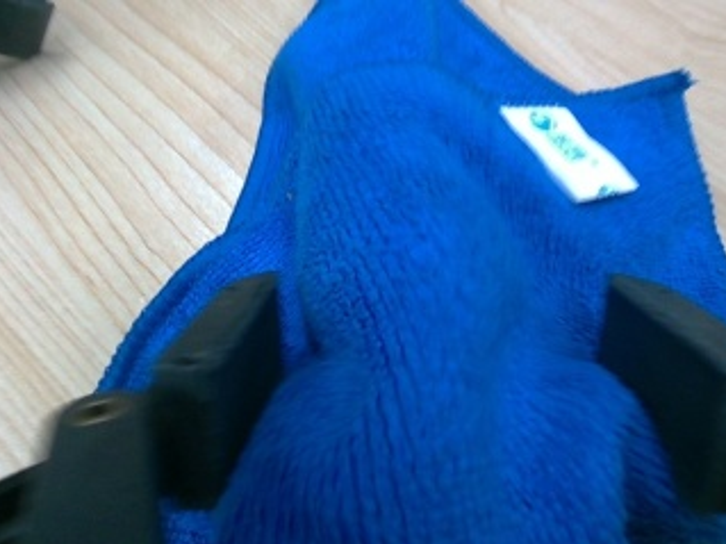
Operator: Say the depth of the cloth at pixel (x=451, y=297).
Robot: 7.5 cm
Operator: Next: the spot at pixel (x=103, y=504) or the spot at pixel (x=12, y=64), which is closer to the camera?
Robot: the spot at pixel (x=103, y=504)
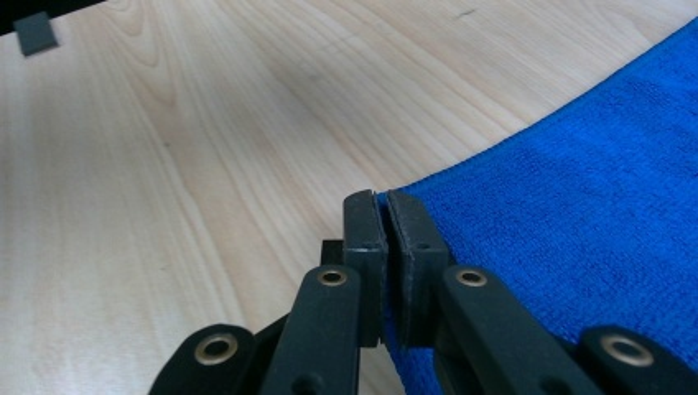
Operator: Say the depth of the cloth at pixel (x=577, y=223).
Robot: 10.2 cm
Operator: Next: the spot at pixel (x=279, y=139) or the spot at pixel (x=656, y=223), which is closer to the camera?
Robot: the spot at pixel (x=656, y=223)
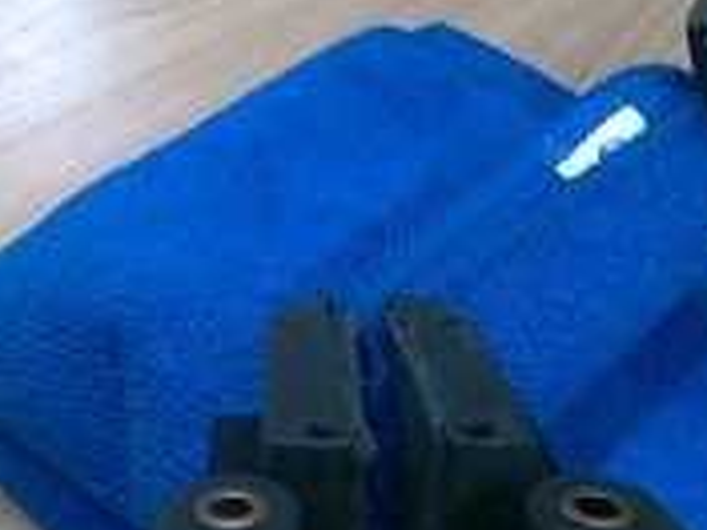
Operator: Say the depth of the cloth at pixel (x=463, y=218).
Robot: 14.4 cm
Operator: Next: the spot at pixel (x=704, y=487) or the spot at pixel (x=640, y=527), which is closer to the camera?
Robot: the spot at pixel (x=640, y=527)
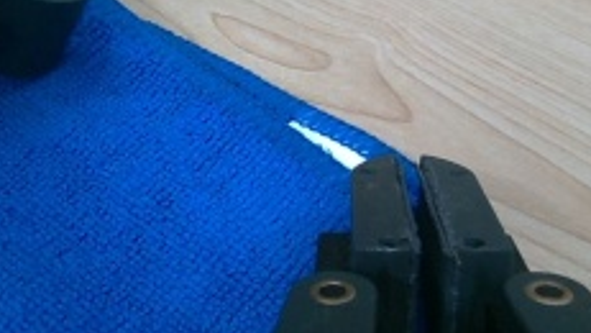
Operator: Say the depth of the small white tag at pixel (x=323, y=147).
Robot: 10.2 cm
Operator: Next: the spot at pixel (x=387, y=73) or the spot at pixel (x=344, y=137), which is closer to the camera?
Robot: the spot at pixel (x=344, y=137)
